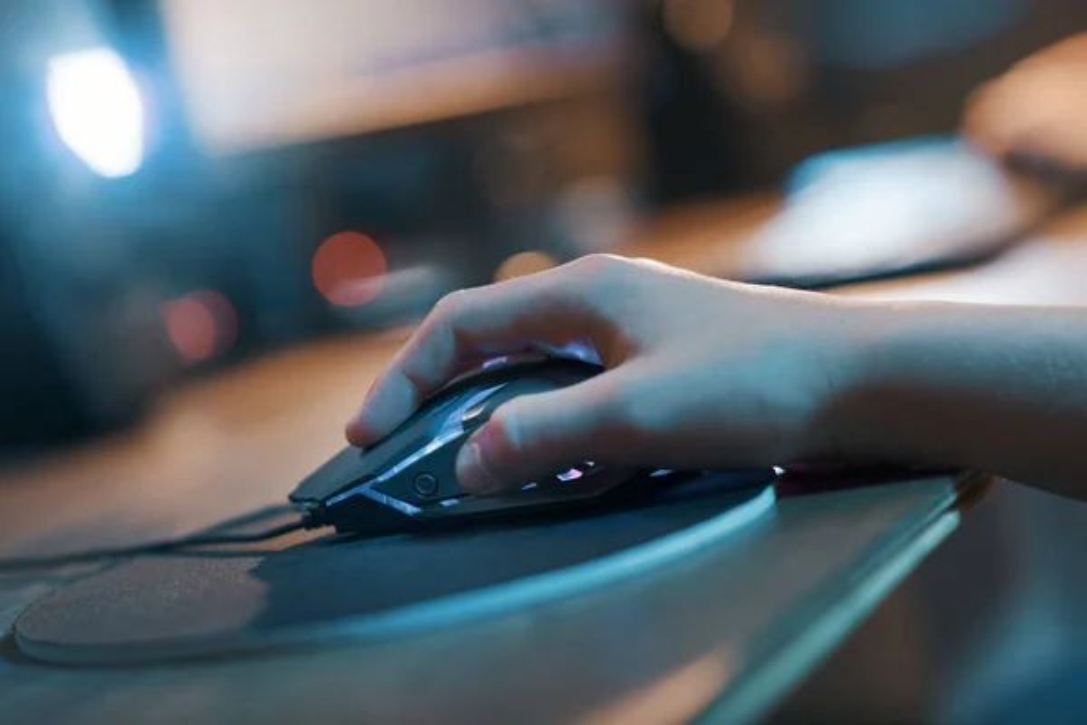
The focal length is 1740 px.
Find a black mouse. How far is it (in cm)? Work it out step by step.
Location: (432, 459)
Edge pixels: (294, 502), (602, 368)
Apparent size = √((602 − 294)² + (502 − 368)²) = 336 px
Actual size ≈ 9.6 cm
Distance from the camera = focal length × actual size ÷ apparent size = 1740 × 9.6 ÷ 336 = 49.7 cm
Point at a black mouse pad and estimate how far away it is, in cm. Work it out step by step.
Location: (368, 582)
Edge pixels: (15, 631), (770, 512)
Apparent size = √((770 − 15)² + (631 − 512)²) = 764 px
Actual size ≈ 19.8 cm
Distance from the camera = focal length × actual size ÷ apparent size = 1740 × 19.8 ÷ 764 = 45.1 cm
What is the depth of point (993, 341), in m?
0.465
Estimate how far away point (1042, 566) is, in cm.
67.4
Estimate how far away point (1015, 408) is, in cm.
45.9
